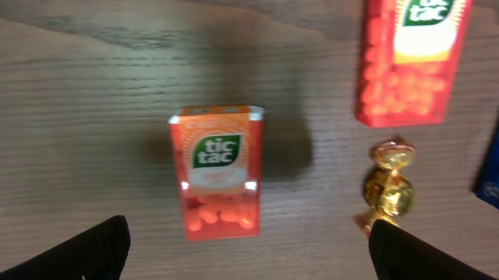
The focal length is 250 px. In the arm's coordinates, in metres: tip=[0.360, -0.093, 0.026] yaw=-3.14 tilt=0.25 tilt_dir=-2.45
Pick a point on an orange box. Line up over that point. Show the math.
Orange box: pixel (215, 131)
Where the gripper would land: (237, 199)
Error right in the picture: about -0.009 m
Error up in the picture: about 0.034 m
Picture right, in the arm's axes = (cos(yaw), sin(yaw)) = (cos(-3.14), sin(-3.14)) = (-1.000, -0.002)
Picture up, in the arm's axes = (-sin(yaw), cos(yaw)) = (0.002, -1.000)
Move = error right * picture right + error up * picture up = -0.009 * (-1.000, -0.002) + 0.034 * (0.002, -1.000) = (0.009, -0.034) m
New position = tip + move = (0.360, -0.093) + (0.009, -0.034) = (0.369, -0.127) m
Distance to move = sqrt(0.009^2 + (-0.034)^2) = 0.035 m
Lined up before moving (within 0.02 m)? 0.035 >= 0.02, so no
